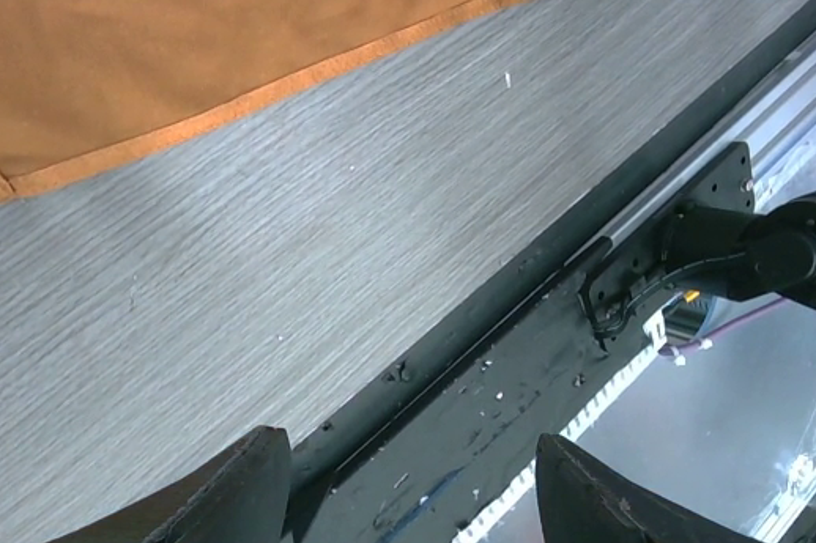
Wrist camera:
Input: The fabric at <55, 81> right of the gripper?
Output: No
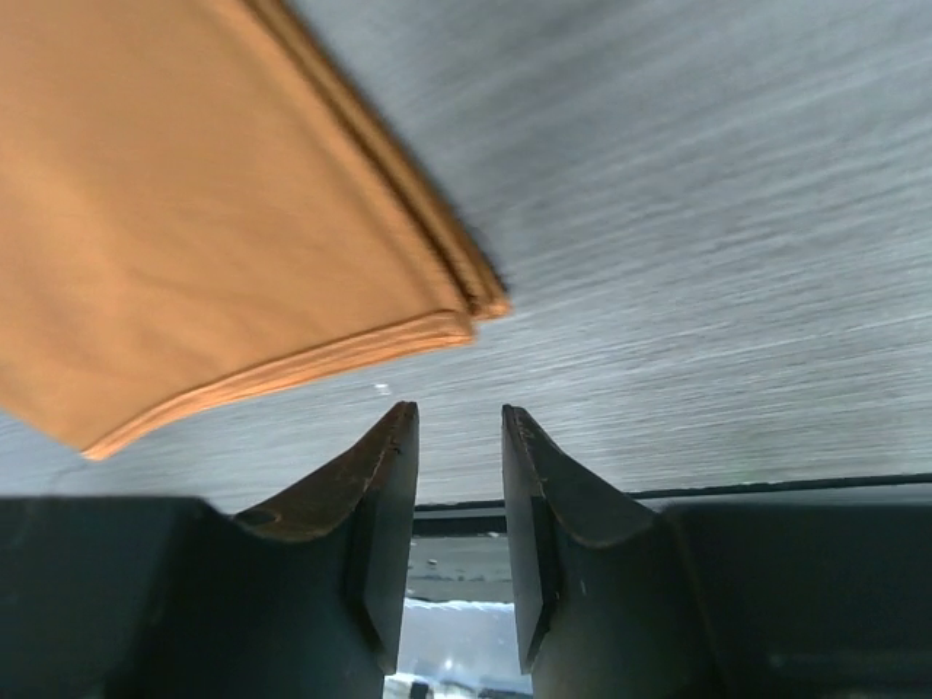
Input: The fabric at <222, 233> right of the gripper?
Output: No
